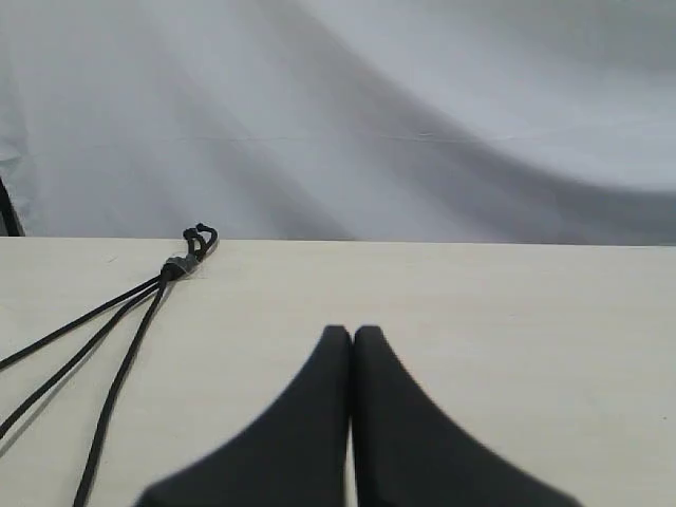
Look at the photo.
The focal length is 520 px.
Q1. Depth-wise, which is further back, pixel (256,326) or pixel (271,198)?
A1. The more distant is pixel (271,198).

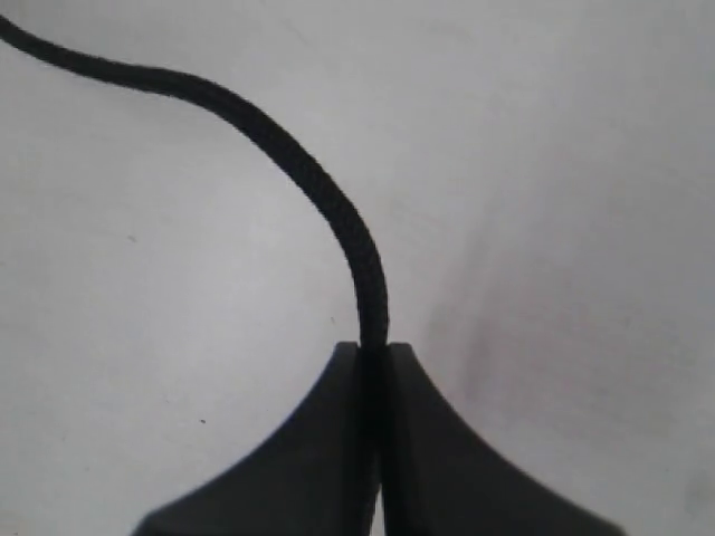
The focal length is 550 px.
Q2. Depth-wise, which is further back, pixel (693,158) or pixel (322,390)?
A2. The more distant is pixel (693,158).

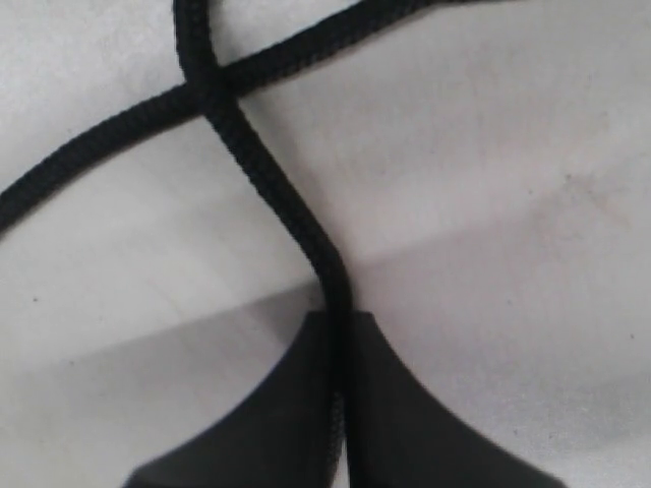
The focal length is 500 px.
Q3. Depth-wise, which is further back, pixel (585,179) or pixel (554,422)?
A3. The more distant is pixel (554,422).

